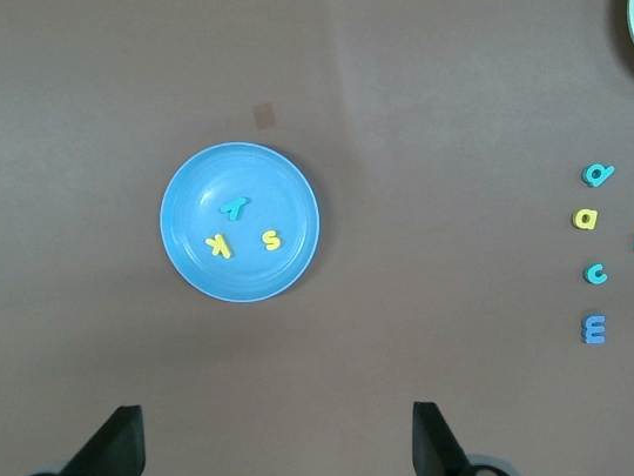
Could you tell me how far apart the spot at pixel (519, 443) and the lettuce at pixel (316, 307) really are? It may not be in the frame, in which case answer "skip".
skip

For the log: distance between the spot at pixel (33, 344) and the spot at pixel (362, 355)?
45.1 cm

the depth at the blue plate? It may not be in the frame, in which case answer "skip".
57.6 cm

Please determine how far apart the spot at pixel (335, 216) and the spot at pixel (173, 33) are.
30.2 cm

